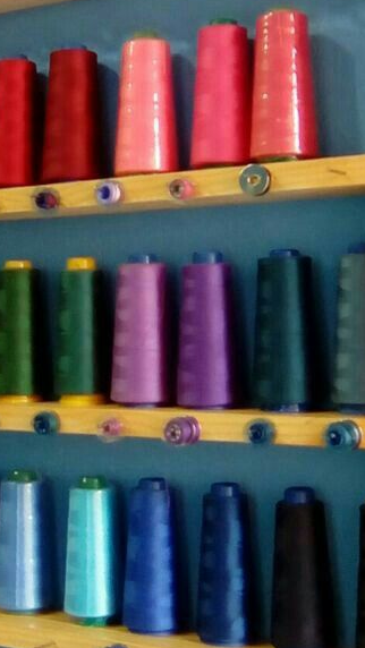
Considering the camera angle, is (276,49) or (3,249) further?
(3,249)

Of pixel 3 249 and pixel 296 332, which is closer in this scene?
pixel 296 332

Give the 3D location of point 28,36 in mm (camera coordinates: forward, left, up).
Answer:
(1365, 181, 339)

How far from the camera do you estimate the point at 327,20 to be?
1.17 meters

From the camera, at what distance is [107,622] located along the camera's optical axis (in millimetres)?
1237

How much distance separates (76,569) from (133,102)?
1.59 ft

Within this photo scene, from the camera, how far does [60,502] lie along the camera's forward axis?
52.8 inches

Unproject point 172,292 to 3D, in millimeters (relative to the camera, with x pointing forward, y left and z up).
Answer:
(1251, 10, 34)

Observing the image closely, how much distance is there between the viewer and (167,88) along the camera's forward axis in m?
1.19

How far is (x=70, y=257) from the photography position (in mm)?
1319

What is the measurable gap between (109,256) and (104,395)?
16 centimetres

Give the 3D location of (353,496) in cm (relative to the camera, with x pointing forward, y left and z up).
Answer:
(116, -17, -17)

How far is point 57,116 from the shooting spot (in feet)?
4.03

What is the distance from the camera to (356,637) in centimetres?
110

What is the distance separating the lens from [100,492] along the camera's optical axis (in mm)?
1224

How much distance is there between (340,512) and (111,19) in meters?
0.59

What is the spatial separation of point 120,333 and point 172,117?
0.75 ft

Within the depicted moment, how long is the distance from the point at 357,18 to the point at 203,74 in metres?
0.16

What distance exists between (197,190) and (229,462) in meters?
0.29

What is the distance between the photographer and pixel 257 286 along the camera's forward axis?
1137mm
